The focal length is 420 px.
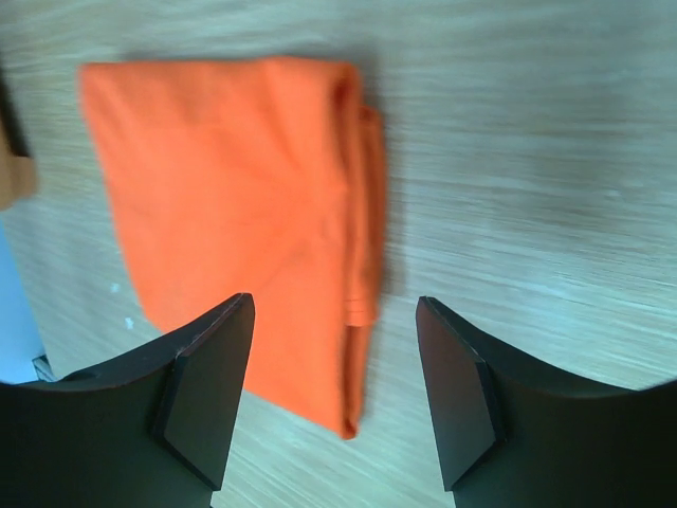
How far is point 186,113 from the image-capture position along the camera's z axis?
0.247 metres

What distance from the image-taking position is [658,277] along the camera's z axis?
0.155m

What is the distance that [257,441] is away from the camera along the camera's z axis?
0.373m

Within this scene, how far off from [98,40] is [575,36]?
1.099 ft

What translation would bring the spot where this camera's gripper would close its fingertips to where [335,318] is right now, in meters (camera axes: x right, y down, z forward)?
(0.000, 0.018, 0.082)

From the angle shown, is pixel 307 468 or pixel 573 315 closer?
pixel 573 315

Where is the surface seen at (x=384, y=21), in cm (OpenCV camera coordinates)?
(2.0, -10.4, 18.5)

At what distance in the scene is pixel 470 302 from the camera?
0.204 meters

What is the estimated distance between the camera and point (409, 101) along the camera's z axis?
0.190 m

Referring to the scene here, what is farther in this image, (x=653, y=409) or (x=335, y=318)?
(x=335, y=318)

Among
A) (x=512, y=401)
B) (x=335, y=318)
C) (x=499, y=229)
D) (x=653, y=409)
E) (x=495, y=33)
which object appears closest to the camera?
(x=653, y=409)

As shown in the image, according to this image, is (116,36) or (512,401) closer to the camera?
(512,401)

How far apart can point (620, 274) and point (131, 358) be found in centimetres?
17.3

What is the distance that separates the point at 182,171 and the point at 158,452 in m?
0.222

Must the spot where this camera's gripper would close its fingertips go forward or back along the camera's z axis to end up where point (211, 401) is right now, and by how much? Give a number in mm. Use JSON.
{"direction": "back", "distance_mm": 48}

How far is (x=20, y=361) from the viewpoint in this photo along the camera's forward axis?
2.484 ft

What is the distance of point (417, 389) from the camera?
24.2 centimetres

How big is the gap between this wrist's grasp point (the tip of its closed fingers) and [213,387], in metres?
0.057

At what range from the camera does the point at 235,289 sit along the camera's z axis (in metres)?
0.279

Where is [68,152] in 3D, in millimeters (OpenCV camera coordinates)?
(-274, -102, 414)

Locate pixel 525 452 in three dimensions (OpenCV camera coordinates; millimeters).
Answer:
(28, 30, 63)

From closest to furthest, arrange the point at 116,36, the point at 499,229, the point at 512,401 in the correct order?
the point at 512,401, the point at 499,229, the point at 116,36

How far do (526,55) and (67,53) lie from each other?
0.378 meters

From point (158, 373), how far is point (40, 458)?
0.025 meters

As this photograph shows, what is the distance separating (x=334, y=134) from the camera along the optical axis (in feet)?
0.630

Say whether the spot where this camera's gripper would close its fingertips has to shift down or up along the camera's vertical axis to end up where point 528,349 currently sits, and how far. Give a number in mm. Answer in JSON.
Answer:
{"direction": "down", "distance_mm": 27}

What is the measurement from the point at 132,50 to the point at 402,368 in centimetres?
29.1
